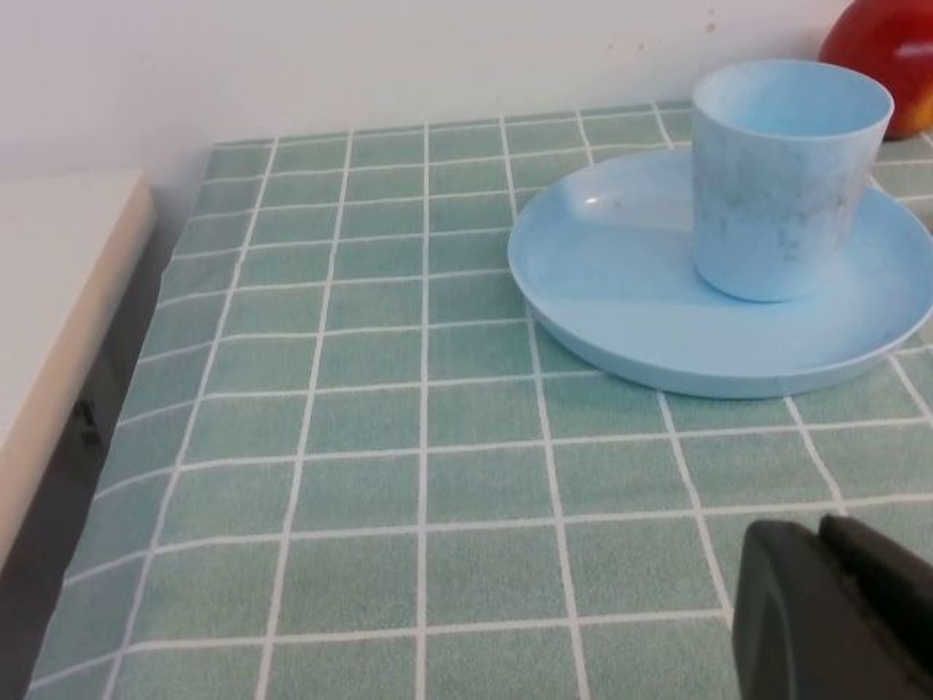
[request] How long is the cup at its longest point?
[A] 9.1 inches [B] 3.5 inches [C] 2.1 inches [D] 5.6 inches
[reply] B
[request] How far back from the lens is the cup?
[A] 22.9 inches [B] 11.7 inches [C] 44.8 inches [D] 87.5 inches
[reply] B
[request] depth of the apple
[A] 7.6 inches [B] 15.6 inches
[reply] B
